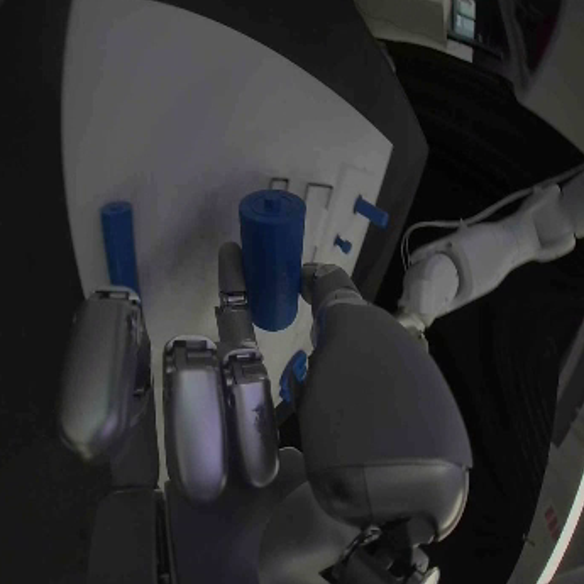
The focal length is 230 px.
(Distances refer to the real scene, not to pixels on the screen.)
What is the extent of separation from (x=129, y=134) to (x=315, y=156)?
14.9 centimetres

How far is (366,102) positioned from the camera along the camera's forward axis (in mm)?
220

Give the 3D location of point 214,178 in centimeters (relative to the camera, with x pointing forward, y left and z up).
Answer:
(12.4, 4.5, 5.4)

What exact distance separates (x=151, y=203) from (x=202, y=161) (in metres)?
0.033

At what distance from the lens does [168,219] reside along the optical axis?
0.110 m

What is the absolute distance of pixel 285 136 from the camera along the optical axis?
15.3 centimetres

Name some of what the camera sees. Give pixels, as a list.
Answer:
- blue cylinder (271,258)

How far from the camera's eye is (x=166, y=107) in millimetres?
86

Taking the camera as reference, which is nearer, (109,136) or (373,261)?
(109,136)

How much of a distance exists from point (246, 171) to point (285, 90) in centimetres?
5.4

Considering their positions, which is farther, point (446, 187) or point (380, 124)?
point (446, 187)

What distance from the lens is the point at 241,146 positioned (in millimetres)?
129

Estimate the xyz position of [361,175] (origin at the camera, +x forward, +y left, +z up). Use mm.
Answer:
(267, -87, 117)

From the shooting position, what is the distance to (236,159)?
131 millimetres

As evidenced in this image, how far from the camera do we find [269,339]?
0.250m

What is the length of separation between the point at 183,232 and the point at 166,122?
0.165ft

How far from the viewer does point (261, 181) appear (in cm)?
15.4

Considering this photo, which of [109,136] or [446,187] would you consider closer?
[109,136]
